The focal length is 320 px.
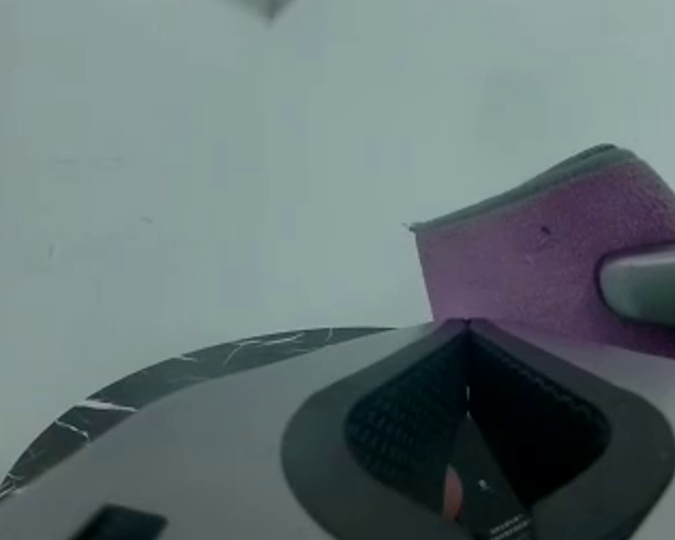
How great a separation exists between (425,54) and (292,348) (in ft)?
2.623

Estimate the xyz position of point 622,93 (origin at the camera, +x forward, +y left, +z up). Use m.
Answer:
(0.491, -0.674, 0.404)

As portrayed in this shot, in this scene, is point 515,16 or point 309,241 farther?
point 309,241

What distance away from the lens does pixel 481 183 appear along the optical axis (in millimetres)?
759

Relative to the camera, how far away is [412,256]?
0.918 metres

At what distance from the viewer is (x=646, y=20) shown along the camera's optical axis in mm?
382

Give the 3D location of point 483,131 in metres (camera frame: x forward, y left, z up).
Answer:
(0.716, -0.360, 0.348)

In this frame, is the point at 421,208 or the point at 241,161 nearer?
the point at 421,208

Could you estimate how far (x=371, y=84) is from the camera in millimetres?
838

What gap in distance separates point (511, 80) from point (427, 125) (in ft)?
0.857

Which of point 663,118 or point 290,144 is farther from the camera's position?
point 290,144

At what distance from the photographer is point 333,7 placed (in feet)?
2.759

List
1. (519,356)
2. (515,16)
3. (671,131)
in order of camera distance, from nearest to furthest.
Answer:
(519,356), (671,131), (515,16)

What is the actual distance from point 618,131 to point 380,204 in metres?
0.687

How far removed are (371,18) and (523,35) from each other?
0.465m

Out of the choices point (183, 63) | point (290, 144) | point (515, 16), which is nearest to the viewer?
point (515, 16)

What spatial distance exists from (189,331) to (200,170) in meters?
0.436

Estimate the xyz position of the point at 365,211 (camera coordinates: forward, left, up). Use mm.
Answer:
(953, -76, 169)

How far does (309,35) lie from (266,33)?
187 millimetres

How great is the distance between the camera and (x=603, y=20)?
1.470ft

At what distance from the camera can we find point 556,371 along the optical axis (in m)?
0.070

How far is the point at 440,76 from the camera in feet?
2.395

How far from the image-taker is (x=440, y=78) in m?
0.732
